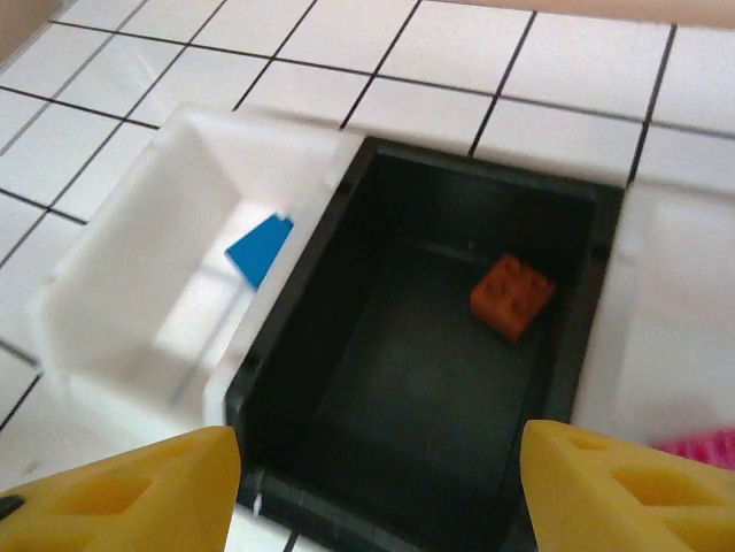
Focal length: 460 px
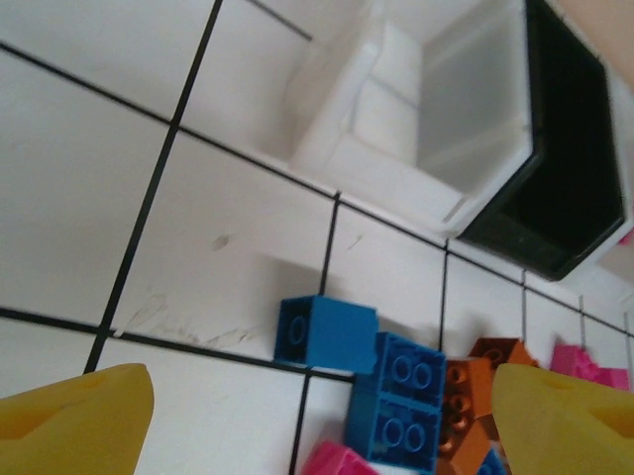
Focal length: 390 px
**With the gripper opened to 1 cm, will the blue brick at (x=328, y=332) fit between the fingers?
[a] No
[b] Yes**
a

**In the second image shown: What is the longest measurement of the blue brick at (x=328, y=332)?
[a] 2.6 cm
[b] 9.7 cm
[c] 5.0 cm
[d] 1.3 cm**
c

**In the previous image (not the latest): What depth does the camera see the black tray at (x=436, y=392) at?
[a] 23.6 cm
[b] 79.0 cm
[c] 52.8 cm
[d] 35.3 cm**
a

